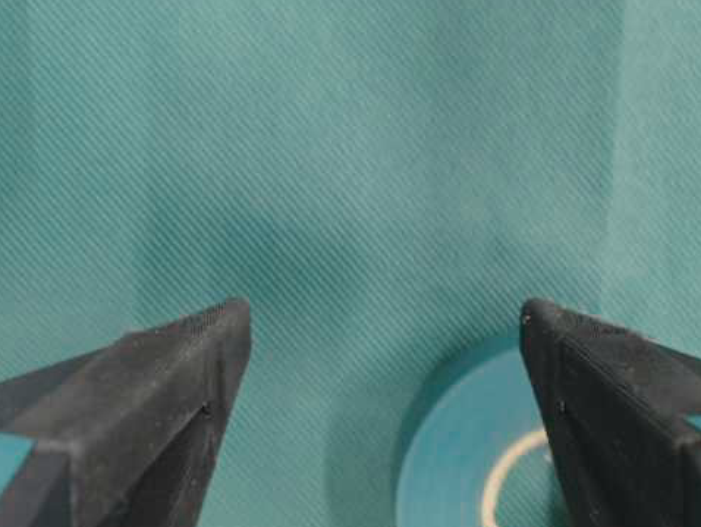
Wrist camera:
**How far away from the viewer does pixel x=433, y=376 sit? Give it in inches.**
8.0in

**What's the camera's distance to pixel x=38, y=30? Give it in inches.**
7.6in

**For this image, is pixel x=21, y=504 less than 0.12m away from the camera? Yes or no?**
yes

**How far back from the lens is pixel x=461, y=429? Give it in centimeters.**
18.8cm

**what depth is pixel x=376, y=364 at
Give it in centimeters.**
20.3cm

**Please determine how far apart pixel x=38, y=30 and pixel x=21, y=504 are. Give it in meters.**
0.138m

